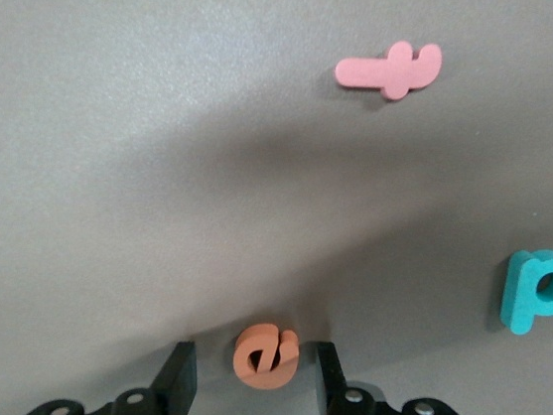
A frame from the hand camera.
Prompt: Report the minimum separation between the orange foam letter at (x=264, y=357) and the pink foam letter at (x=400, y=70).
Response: about 9 centimetres

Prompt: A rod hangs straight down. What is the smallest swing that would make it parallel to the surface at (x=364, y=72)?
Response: about 86 degrees

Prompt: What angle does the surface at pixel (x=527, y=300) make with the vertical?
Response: about 89 degrees

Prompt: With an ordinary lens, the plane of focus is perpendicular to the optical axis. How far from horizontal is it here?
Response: about 14 degrees

